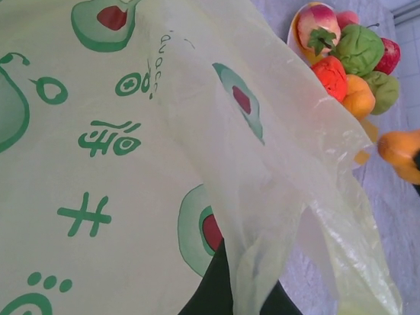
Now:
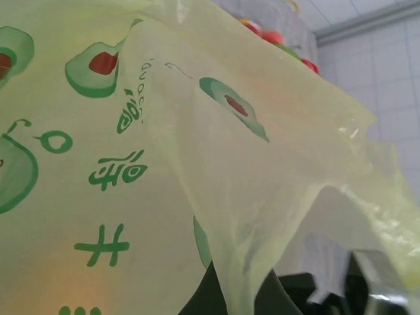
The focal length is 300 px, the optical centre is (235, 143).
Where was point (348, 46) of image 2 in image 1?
out of view
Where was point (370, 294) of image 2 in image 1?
moved
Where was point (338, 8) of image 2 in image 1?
out of view
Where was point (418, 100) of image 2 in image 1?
out of view
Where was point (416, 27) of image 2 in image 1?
out of view
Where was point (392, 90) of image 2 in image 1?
out of view
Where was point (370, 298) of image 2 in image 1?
moved
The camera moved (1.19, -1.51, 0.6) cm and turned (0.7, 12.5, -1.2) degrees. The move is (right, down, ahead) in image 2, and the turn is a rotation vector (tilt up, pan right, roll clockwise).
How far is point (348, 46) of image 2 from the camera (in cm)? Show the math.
Match in image 1: out of view, so can't triangulate
Estimated depth ≈ 77.5 cm
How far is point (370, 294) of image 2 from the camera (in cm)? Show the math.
Match in image 1: it moved, so can't triangulate
Estimated depth ≈ 18.1 cm
